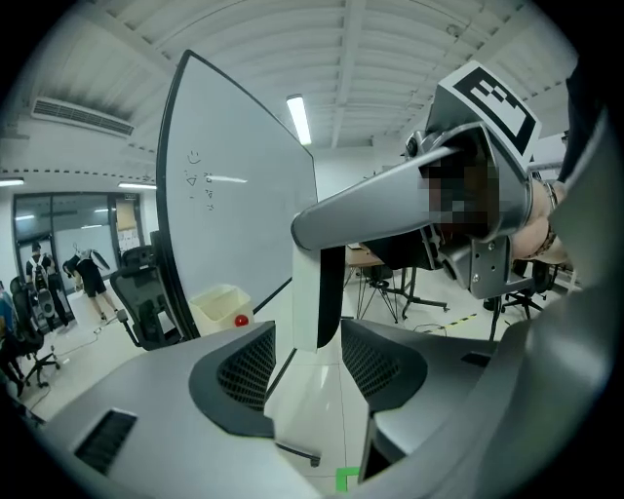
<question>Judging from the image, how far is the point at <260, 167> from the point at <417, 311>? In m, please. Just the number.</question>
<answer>2.061</answer>
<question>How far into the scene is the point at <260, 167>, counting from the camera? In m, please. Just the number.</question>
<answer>0.550</answer>
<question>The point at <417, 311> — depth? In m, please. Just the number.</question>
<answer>1.444</answer>
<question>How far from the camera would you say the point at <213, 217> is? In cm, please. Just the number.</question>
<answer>35.4</answer>
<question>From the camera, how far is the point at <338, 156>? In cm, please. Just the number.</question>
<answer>310.9</answer>
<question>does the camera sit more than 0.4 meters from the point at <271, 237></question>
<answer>Yes</answer>
